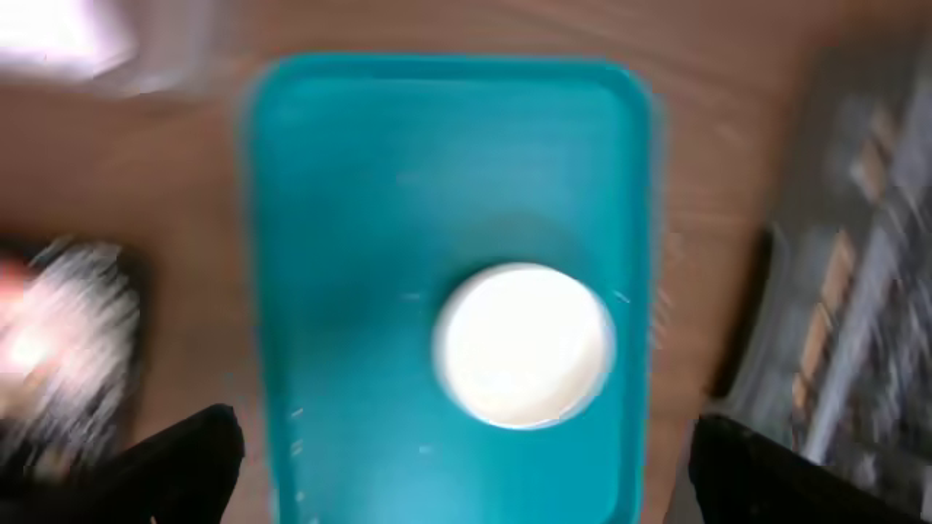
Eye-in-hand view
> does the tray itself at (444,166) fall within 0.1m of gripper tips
nope
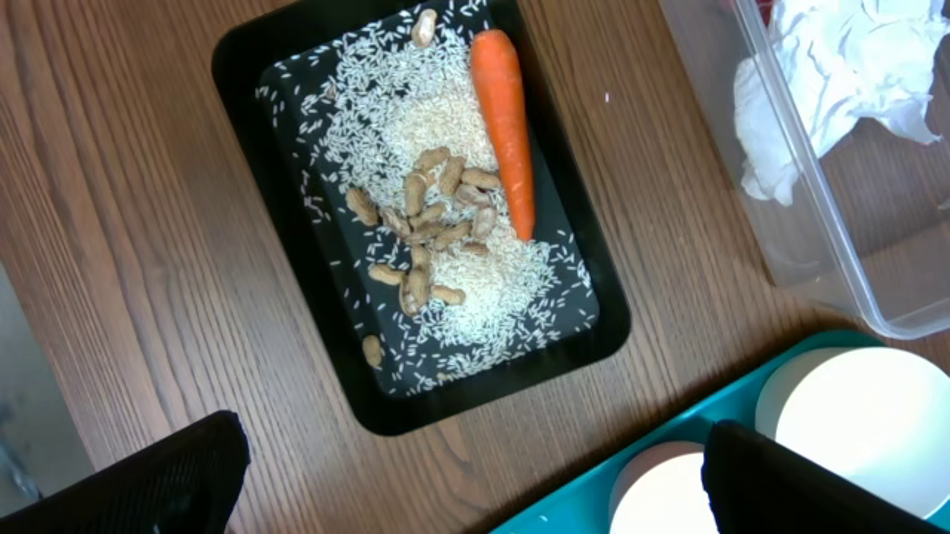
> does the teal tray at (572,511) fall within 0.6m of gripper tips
yep
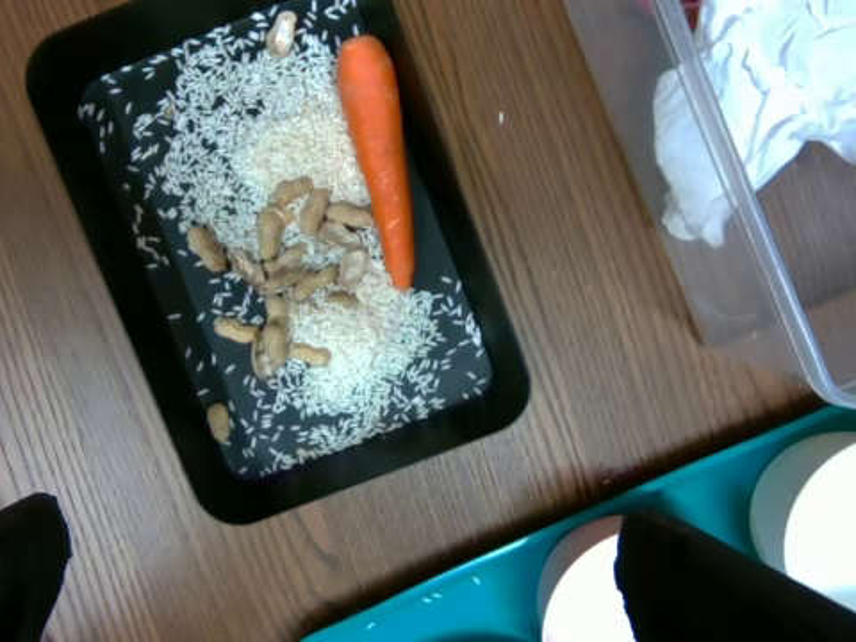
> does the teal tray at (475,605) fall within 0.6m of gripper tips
yep
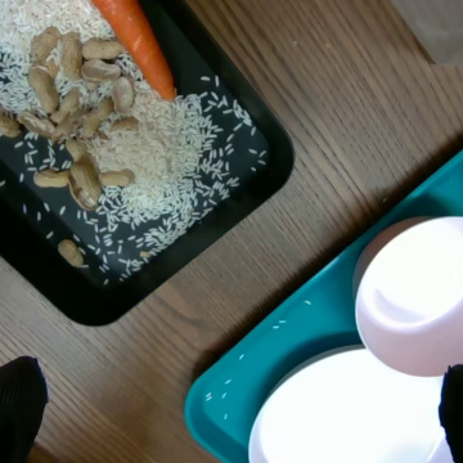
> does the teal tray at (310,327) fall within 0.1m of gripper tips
nope
